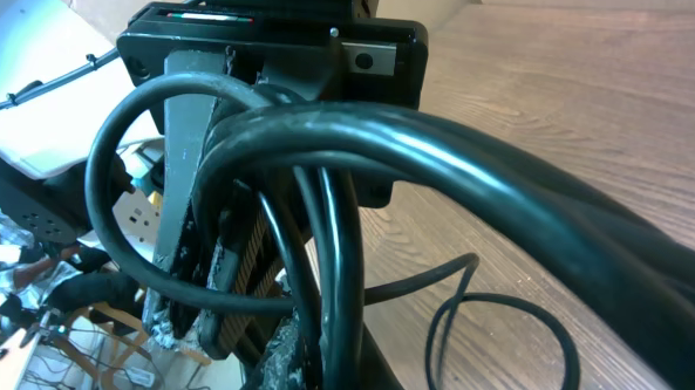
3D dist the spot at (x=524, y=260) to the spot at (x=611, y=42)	43 centimeters
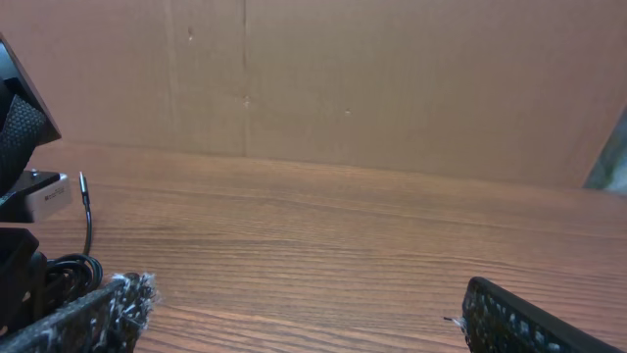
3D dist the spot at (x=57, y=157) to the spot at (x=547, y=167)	93 centimeters
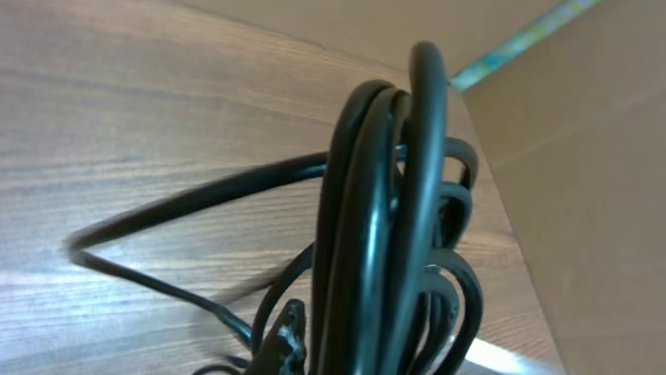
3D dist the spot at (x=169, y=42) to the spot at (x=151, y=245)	28 centimeters
